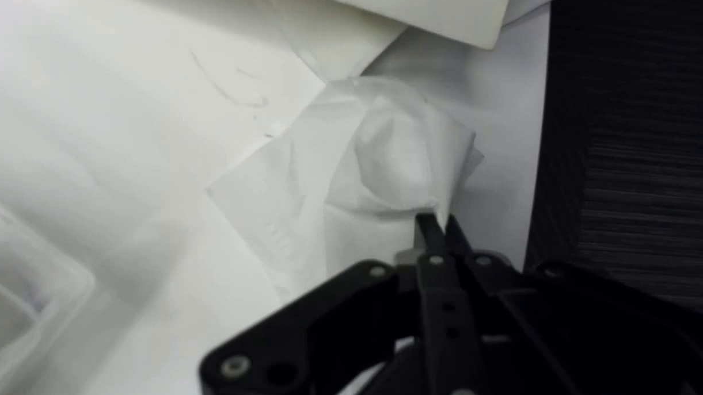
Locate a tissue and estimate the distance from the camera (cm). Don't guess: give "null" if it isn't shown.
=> 383,154, 16.8 cm
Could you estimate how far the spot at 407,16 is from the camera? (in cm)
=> 16.2 cm.
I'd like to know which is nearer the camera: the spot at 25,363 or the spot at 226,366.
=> The spot at 226,366 is closer to the camera.
